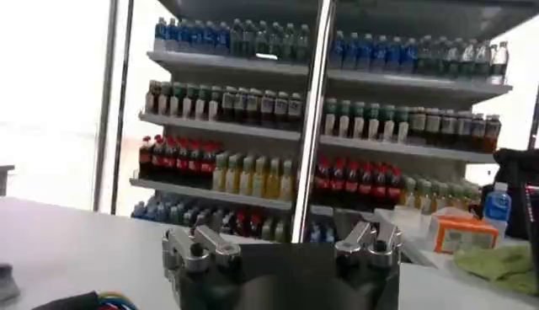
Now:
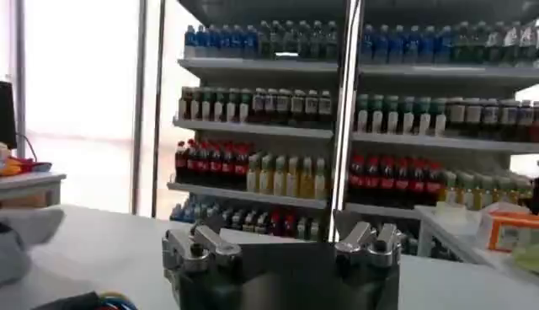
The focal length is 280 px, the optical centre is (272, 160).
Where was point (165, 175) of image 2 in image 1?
[128, 171]
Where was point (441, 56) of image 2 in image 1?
[406, 67]
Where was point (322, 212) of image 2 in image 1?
[287, 213]
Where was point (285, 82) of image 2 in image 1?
[255, 82]
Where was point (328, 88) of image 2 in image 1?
[298, 90]
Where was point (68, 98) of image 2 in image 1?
[27, 84]
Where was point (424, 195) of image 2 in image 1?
[385, 199]
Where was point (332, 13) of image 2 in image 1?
[305, 17]
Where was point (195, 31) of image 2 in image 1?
[167, 24]
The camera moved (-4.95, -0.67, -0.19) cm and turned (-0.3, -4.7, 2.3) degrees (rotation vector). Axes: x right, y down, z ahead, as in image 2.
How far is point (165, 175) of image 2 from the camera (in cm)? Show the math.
Same point in image 1: (128, 171)
Lens distortion: small
Without the rotation = (128, 171) rotated by (0.3, 4.7, -2.3) degrees = (156, 174)
Disparity in x = 156 - 165 = -9 px, too small to triangulate
Estimated depth: about 222.1 cm
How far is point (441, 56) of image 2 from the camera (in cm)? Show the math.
Same point in image 1: (406, 67)
Lens distortion: small
Without the rotation = (406, 67) rotated by (0.3, 4.7, -2.3) degrees = (432, 55)
Disparity in x = 432 - 441 = -9 px, too small to triangulate
Estimated depth: about 134.0 cm
